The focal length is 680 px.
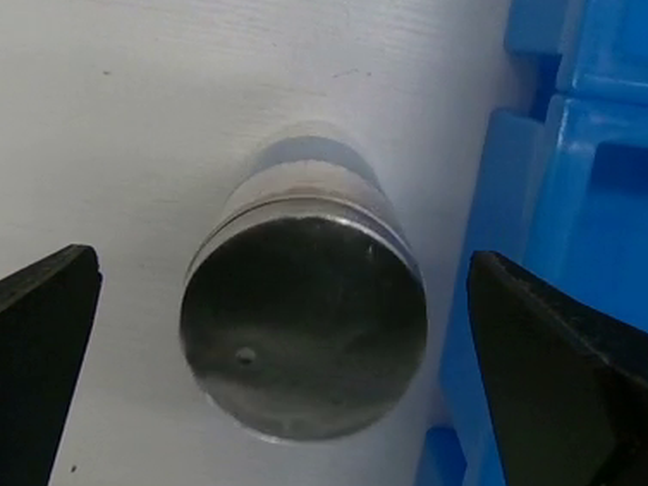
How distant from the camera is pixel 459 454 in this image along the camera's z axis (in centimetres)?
30.5

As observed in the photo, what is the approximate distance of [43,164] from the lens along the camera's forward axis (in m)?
0.289

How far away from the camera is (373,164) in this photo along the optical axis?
29.2 centimetres

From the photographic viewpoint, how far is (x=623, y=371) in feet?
0.272

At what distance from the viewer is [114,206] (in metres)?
0.296

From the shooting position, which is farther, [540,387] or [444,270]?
[444,270]

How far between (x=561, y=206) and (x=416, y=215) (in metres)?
0.116

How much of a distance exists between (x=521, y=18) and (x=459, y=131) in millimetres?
54

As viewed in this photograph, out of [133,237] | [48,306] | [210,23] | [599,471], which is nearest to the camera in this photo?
[599,471]

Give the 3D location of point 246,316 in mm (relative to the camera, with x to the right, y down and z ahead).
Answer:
(-17, 16, 150)

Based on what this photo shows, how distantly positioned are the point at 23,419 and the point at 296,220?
0.064 meters

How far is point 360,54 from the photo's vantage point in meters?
0.279

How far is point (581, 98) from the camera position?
0.178m

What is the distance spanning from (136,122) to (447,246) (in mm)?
147

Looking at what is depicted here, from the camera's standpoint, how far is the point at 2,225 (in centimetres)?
29.7

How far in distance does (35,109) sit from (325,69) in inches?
4.96

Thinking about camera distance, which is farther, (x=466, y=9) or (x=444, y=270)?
(x=444, y=270)

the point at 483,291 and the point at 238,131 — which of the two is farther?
the point at 238,131

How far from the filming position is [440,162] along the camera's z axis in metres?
0.293

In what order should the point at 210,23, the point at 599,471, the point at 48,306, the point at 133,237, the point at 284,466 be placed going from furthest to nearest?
the point at 284,466, the point at 133,237, the point at 210,23, the point at 48,306, the point at 599,471

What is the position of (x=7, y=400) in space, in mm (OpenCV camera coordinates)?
(-50, 25, 107)

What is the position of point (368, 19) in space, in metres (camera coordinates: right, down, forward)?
(0.019, -0.093, 0.275)

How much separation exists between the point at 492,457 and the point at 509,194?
8.8 centimetres
